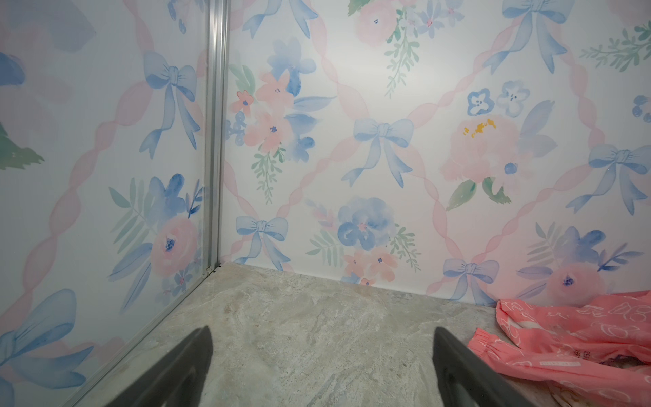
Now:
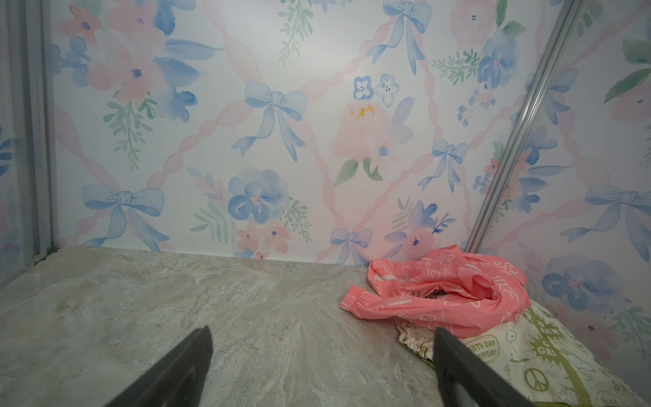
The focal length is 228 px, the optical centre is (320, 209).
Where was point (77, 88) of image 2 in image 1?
[238, 147]
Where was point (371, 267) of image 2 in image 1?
[501, 309]
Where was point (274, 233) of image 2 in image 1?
[379, 260]
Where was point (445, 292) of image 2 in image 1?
[639, 361]
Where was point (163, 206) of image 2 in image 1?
[286, 232]
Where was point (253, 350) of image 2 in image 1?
[373, 381]
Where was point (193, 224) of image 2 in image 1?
[308, 248]
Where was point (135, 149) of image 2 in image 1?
[270, 187]
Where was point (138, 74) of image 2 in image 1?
[274, 130]
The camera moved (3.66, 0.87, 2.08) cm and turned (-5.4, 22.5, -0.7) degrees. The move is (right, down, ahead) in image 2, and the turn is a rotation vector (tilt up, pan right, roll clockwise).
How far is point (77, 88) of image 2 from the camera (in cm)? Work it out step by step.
Same point in image 1: (238, 147)
Lens distortion: small, but non-square pixels can throw off triangulation
Depth: about 41.7 cm
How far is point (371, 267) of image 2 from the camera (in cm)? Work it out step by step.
Same point in image 1: (501, 309)
Lens distortion: small, but non-square pixels can throw off triangulation
Depth: about 68.7 cm
